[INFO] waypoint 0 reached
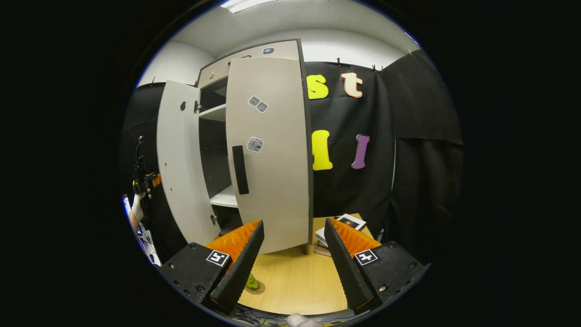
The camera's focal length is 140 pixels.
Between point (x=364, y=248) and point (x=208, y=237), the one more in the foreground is point (x=364, y=248).
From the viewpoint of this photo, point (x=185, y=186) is 42.9 cm away.
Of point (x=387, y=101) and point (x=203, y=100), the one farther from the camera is point (x=387, y=101).
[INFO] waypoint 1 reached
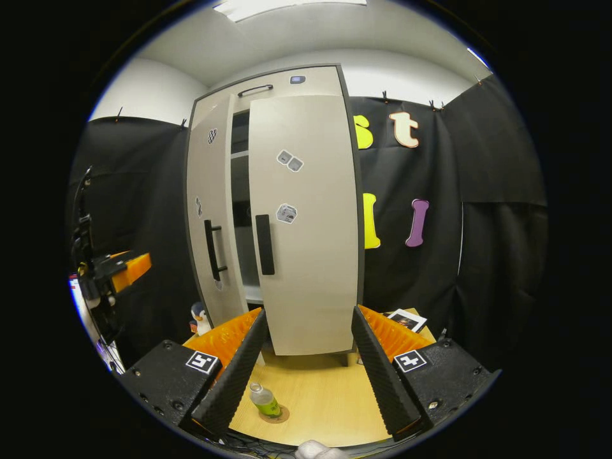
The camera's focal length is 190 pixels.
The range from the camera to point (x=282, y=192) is 40.0 cm.
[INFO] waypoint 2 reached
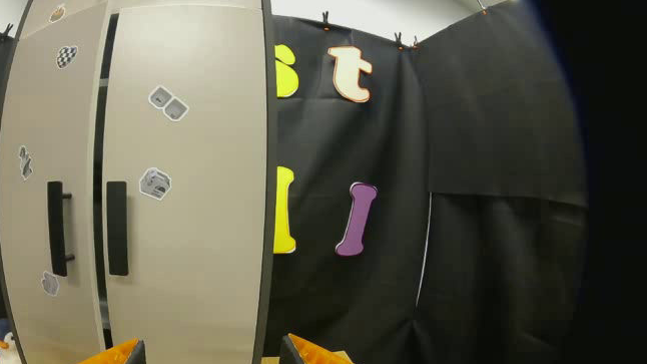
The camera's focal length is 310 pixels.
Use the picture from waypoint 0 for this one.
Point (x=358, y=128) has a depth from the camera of 82.7 cm.
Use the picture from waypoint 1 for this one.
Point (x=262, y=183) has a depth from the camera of 39.3 cm.
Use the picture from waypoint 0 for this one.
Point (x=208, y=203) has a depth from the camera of 57.7 cm.
